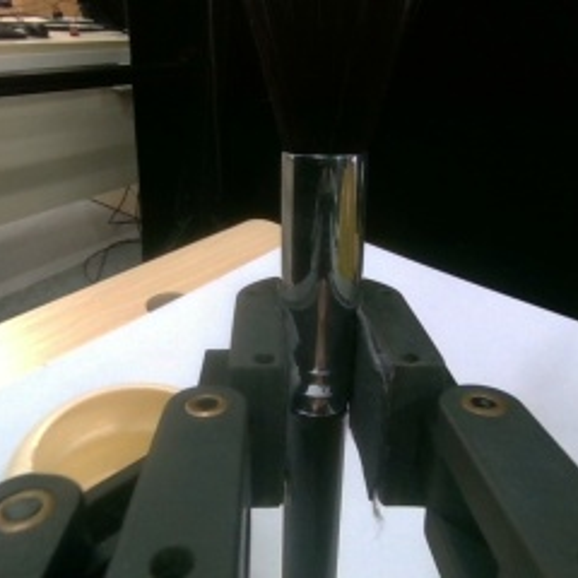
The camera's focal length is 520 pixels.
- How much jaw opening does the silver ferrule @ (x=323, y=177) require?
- Approx. 1.3 centimetres.
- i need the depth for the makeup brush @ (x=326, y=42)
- Approx. 7.1 centimetres.
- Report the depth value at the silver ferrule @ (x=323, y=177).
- Approx. 8.2 centimetres.
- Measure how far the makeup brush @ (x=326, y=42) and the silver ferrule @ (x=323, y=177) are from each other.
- Approx. 2.0 centimetres.
